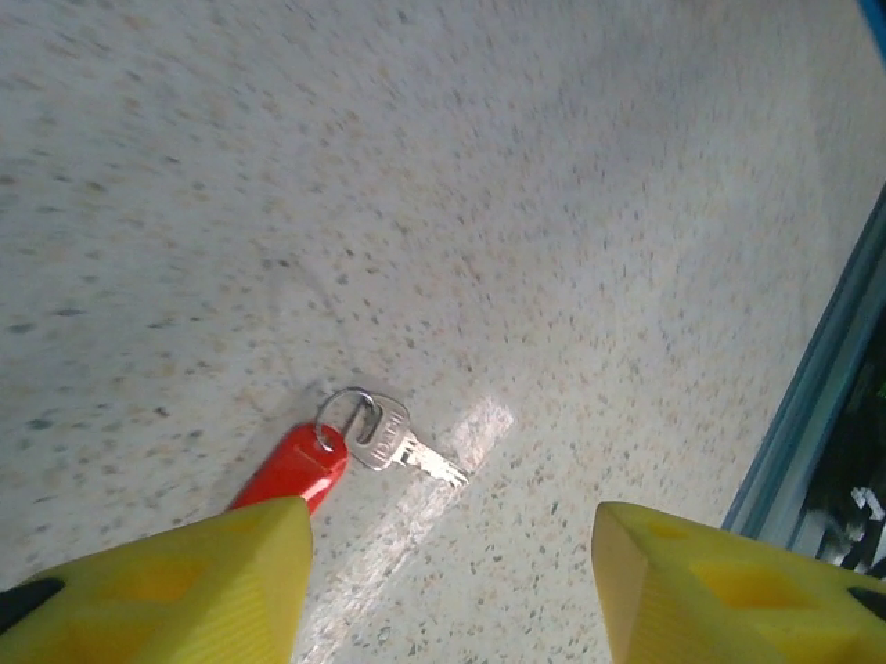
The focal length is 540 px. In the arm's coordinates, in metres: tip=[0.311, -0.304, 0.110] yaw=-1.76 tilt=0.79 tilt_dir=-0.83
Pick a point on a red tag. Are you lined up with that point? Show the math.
Red tag: pixel (292, 472)
Where the gripper would land if it went straight down: (302, 471)
Error right in the image ~ -0.003 m
Error up in the image ~ 0.000 m
Image right, in the arm's axes = (cos(yaw), sin(yaw)) = (cos(-1.76), sin(-1.76)) = (-0.188, -0.982)
Image up, in the arm's axes = (-sin(yaw), cos(yaw)) = (0.982, -0.188)
Move = error right * image right + error up * image up = -0.003 * (-0.188, -0.982) + 0.000 * (0.982, -0.188) = (0.001, 0.003) m
Target = tip + move = (0.311, -0.304) + (0.001, 0.003) = (0.312, -0.301) m
Length of the move = sqrt(0.001**2 + 0.003**2) = 0.003 m
Lined up (within 0.02 m)? 0.003 < 0.02, so yes
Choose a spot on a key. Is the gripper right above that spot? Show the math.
Key: pixel (403, 454)
Where the gripper would land if it went straight down: (302, 471)
Error right in the image ~ 0.037 m
Error up in the image ~ 0.004 m
Image right, in the arm's axes = (cos(yaw), sin(yaw)) = (cos(-1.76), sin(-1.76)) = (-0.188, -0.982)
Image up, in the arm's axes = (-sin(yaw), cos(yaw)) = (0.982, -0.188)
Move = error right * image right + error up * image up = 0.037 * (-0.188, -0.982) + 0.004 * (0.982, -0.188) = (-0.003, -0.037) m
Target = tip + move = (0.311, -0.304) + (-0.003, -0.037) = (0.308, -0.341) m
Length of the move = sqrt((-0.003)**2 + (-0.037)**2) = 0.037 m
Lined up (within 0.02 m)? 0.037 >= 0.02, so no
